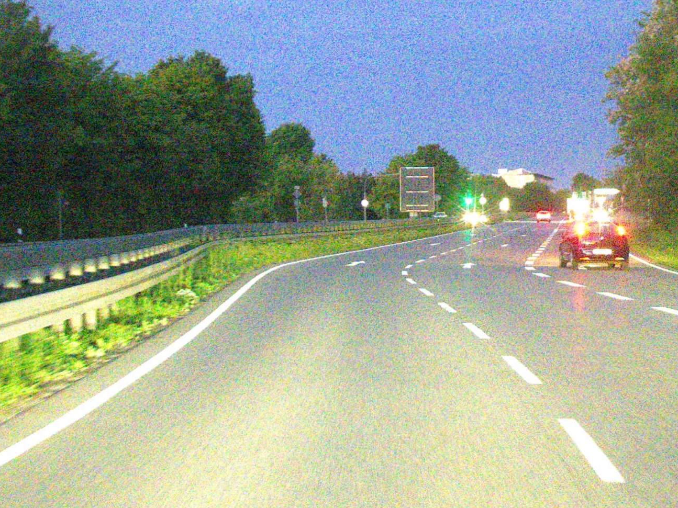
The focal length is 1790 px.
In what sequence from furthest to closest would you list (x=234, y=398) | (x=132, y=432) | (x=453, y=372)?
(x=453, y=372)
(x=234, y=398)
(x=132, y=432)

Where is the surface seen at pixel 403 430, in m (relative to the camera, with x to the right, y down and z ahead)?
(0.46, 1.27, 12.99)

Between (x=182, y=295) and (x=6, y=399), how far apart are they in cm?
1590

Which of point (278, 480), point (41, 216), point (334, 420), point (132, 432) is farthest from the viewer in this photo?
point (41, 216)

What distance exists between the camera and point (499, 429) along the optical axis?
43.3 feet

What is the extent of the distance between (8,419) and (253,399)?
251 cm

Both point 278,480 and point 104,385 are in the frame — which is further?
point 104,385

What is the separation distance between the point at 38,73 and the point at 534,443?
217 ft

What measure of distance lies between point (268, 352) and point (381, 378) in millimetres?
2874

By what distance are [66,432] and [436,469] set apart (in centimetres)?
280

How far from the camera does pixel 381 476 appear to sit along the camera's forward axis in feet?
34.9

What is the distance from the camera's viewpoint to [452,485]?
10.3 meters

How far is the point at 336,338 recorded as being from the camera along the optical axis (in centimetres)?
2257

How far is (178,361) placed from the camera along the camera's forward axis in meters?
18.4

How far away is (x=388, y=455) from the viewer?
11.5 meters

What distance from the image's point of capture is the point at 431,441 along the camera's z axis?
1256 cm

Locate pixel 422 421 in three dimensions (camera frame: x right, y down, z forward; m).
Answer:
(0.63, 1.25, 13.47)

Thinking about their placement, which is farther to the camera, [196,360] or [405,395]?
[196,360]

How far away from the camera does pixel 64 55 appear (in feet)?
251

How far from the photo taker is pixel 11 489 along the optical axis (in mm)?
9953

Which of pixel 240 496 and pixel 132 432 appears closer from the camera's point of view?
pixel 240 496

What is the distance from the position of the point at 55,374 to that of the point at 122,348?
8.98ft

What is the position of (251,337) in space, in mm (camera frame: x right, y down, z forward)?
(-1087, 1027, 22269)
